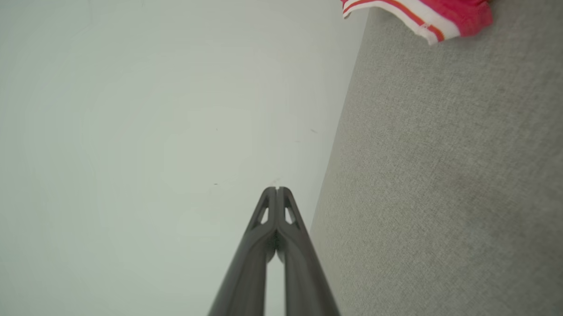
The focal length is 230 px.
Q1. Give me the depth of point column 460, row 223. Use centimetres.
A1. around 14.6 centimetres

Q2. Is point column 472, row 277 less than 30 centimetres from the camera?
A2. yes

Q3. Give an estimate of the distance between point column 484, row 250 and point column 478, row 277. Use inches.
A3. around 0.7 inches

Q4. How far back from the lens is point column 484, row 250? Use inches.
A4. around 5.2 inches

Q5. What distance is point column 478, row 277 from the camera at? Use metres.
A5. around 0.132 metres

